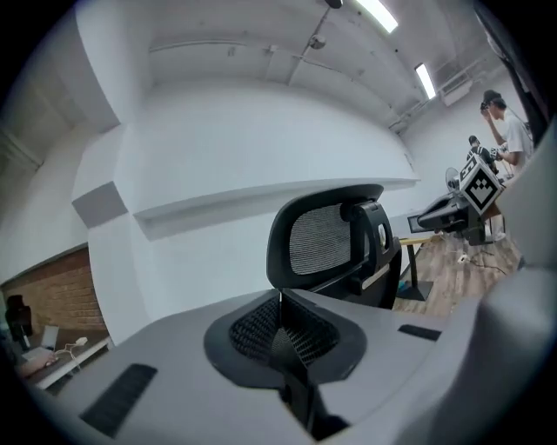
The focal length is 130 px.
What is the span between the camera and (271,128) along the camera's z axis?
1.03m

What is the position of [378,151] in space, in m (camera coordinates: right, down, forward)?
(1.631, -1.168, 1.714)

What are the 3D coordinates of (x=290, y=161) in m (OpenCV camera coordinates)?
(0.088, -0.496, 1.006)

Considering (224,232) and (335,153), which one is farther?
(335,153)

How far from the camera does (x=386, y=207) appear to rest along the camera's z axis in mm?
1557

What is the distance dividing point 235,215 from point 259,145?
578 mm

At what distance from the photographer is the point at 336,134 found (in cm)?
136.4

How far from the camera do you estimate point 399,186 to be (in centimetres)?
187.6

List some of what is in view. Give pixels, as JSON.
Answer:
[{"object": "long ceiling strip light", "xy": [380, 13]}]

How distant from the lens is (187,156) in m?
0.73

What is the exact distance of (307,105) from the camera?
1337mm

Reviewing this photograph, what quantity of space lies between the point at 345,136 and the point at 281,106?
886mm

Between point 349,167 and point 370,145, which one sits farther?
point 370,145

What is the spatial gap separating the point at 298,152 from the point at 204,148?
0.76 metres

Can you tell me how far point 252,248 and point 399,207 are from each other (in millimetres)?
2397

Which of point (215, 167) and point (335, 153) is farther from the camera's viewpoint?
point (335, 153)

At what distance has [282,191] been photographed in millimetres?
1087

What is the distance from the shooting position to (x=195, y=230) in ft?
2.63
